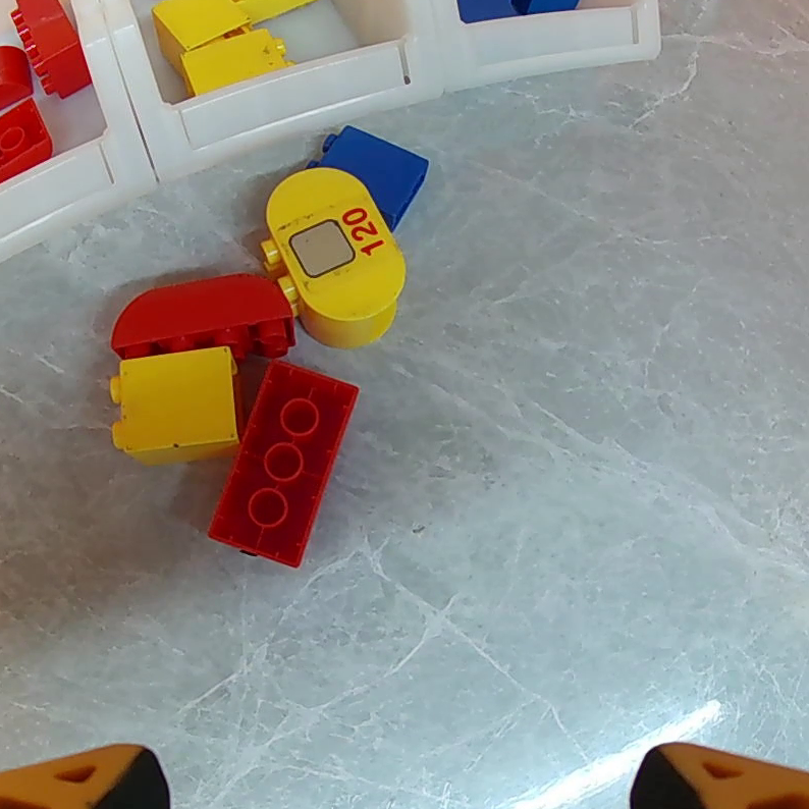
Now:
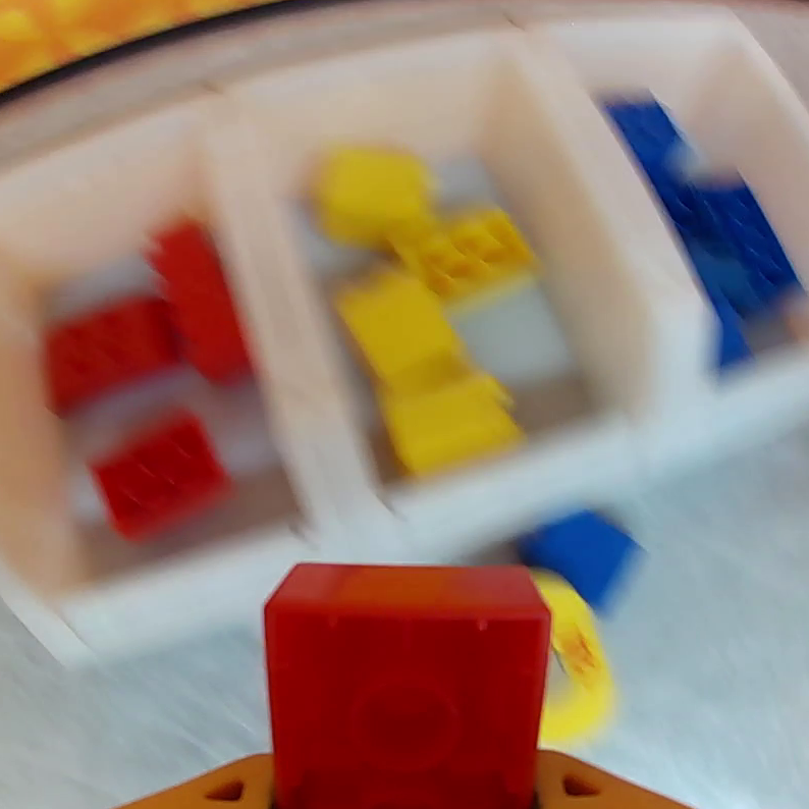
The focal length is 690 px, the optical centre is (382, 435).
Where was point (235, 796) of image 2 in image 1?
on the gripper
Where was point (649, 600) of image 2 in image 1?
[449, 222]
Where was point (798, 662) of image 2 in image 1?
[637, 296]
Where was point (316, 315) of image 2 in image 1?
out of view
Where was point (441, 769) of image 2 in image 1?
moved
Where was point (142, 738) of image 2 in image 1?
out of view
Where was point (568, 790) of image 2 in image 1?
on the gripper
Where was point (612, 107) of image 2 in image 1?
out of view
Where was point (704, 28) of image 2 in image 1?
out of view
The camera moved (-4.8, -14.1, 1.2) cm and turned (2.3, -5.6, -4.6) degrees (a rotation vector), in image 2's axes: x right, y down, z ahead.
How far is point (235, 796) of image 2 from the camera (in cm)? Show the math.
In image 1: it moves with the camera, so can't triangulate
Depth: about 7.5 cm
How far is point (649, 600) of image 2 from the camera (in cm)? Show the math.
In image 1: (449, 222)
Lens distortion: too large to triangulate
Depth: about 25.9 cm
